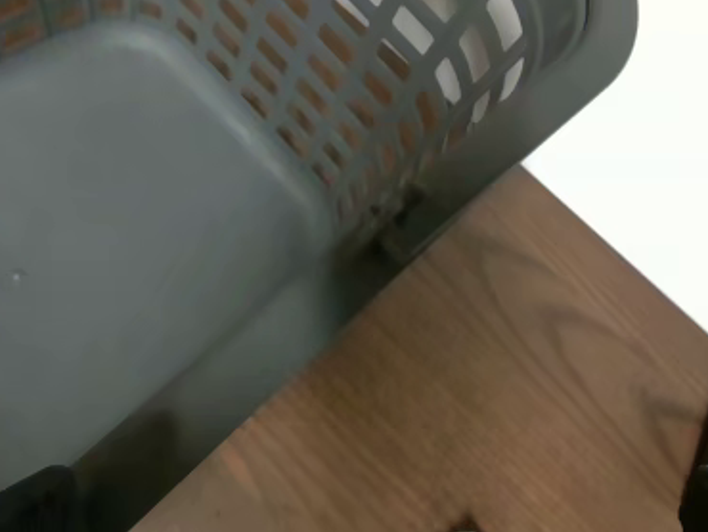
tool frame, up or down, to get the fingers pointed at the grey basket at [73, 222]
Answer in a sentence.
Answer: For pointing at the grey basket at [73, 222], the required vertical shift in the tool frame is down.
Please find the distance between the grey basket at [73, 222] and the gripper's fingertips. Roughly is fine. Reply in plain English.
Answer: Straight-line range from the fingertips to the grey basket at [73, 222]: 331 millimeters.
